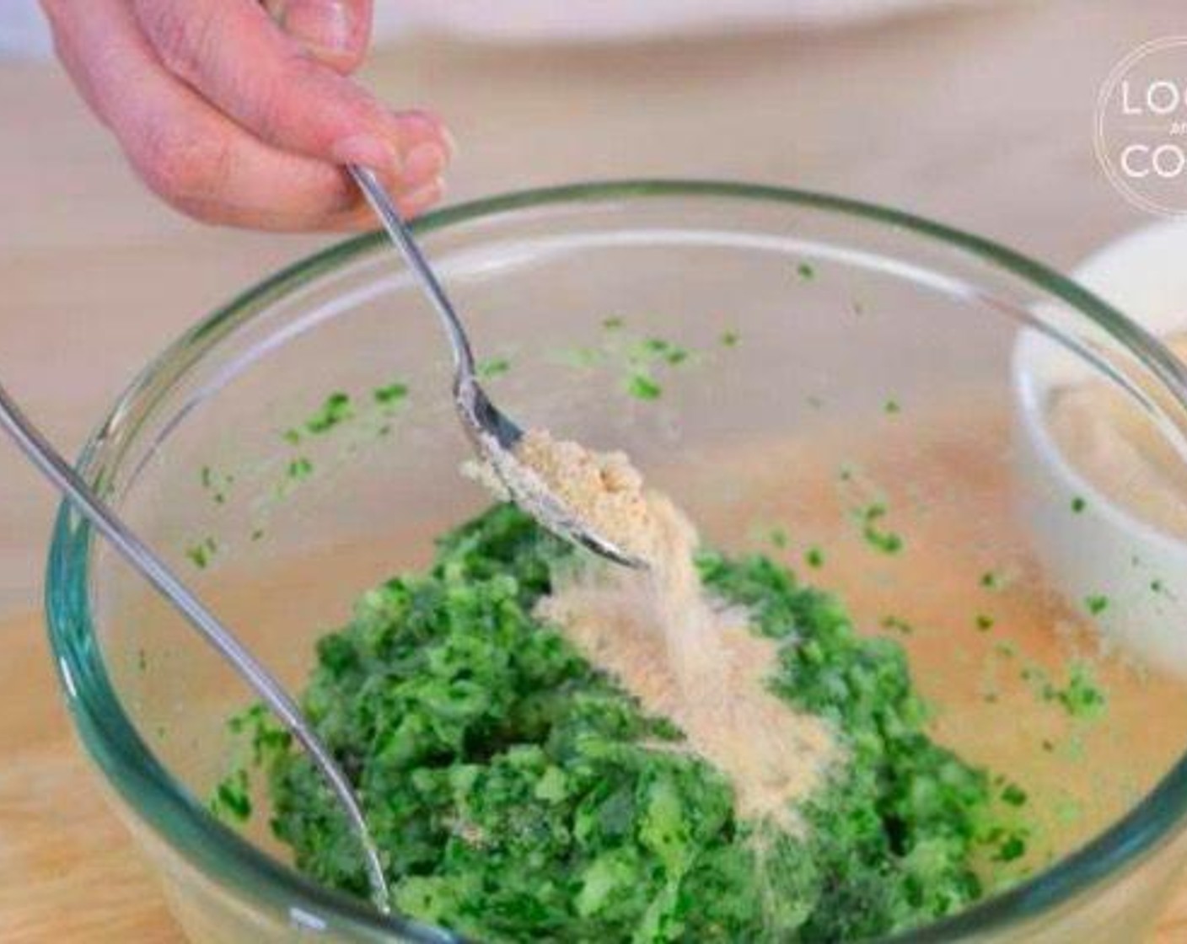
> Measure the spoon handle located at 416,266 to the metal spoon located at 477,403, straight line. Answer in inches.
1.3 in
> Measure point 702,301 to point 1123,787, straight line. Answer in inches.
6.1 in
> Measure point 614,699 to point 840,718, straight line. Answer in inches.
2.0 in
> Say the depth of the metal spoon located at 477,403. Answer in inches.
27.0 in
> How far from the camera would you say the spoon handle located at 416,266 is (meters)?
0.681 m
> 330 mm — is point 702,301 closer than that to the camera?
no
